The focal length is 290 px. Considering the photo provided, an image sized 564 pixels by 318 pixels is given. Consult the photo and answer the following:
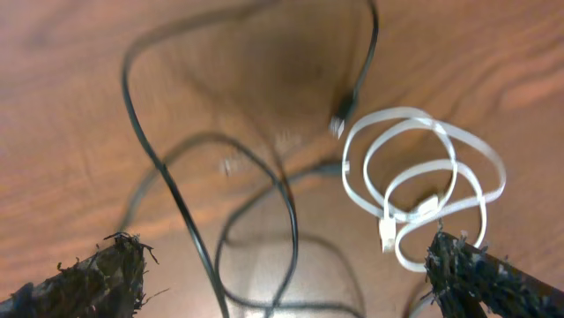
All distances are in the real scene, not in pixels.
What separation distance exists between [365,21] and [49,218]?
369 millimetres

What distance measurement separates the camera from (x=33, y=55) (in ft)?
0.993

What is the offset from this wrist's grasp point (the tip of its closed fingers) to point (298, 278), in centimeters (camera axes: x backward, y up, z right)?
(-16.3, -7.4, 1.7)

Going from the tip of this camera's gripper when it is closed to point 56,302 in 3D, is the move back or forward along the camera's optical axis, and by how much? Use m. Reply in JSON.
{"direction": "back", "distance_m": 0.031}

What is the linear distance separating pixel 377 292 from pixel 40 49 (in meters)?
0.419

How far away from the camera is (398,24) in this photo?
0.281 metres

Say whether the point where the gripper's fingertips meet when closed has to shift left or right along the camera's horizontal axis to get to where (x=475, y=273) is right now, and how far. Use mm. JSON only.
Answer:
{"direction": "right", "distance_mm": 48}

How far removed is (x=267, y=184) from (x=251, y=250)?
6.3cm

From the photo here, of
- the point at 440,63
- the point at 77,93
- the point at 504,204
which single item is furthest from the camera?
the point at 77,93

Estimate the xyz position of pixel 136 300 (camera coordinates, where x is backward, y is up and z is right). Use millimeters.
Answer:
(-92, -47, -47)

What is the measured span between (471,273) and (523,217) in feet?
0.819

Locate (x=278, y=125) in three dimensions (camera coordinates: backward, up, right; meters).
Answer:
(-0.277, 0.031, 0.000)

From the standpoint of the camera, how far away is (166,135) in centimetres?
28.3

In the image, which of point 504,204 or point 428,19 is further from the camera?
point 428,19

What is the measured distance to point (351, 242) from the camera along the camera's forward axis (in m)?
0.259

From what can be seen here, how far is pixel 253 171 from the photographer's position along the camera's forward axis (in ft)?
0.895

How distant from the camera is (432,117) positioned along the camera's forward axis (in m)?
0.267

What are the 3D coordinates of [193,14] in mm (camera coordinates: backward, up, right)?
(-297, 149, -90)

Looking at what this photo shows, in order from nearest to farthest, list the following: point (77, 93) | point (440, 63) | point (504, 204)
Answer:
point (504, 204), point (440, 63), point (77, 93)

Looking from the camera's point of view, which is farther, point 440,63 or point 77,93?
point 77,93

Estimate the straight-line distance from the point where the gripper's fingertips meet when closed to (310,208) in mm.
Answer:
173

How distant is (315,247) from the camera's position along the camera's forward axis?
26.0 cm

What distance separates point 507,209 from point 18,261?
1.514 feet

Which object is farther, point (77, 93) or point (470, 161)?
point (77, 93)

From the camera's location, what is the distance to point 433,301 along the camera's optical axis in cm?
24.7

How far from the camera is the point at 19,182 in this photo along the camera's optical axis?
0.939 ft

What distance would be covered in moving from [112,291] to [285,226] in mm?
193
